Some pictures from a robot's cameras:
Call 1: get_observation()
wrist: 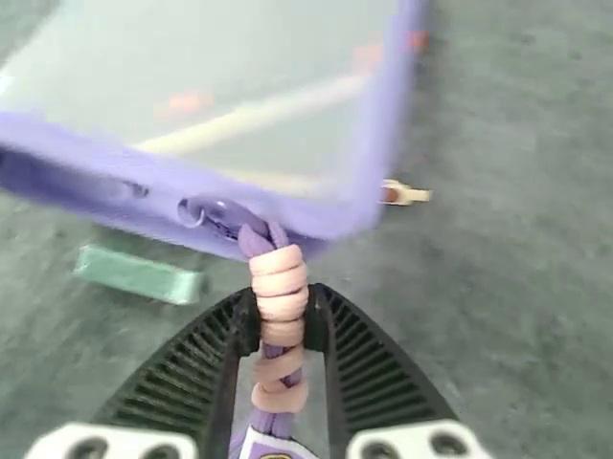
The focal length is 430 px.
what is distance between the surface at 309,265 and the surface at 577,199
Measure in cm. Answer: Around 13.8cm.
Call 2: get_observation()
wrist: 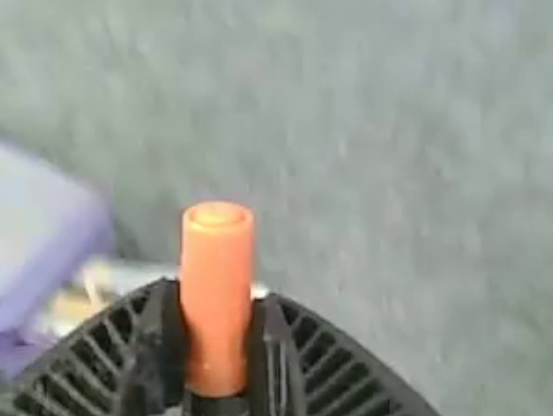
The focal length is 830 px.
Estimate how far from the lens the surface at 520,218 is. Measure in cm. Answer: It's roughly 38.9cm from the lens.
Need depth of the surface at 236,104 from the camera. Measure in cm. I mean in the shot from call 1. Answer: 23.7cm from the camera.
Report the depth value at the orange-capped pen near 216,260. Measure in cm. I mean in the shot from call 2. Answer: 12.4cm.
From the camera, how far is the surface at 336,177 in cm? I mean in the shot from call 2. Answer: It's roughly 38.7cm from the lens.
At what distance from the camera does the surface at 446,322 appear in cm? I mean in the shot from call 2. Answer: Roughly 36.7cm.
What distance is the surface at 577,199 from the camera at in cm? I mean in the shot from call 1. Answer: Close to 21.7cm.
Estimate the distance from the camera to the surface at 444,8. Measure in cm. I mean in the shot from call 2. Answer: 42.7cm from the camera.
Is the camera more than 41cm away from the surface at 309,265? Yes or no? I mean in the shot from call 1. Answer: no
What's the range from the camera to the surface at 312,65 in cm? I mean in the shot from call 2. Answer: About 40.7cm.
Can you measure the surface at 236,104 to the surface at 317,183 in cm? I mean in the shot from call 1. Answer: Somewhere around 6.4cm.
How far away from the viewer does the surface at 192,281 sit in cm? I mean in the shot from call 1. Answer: The depth is 20.7cm.
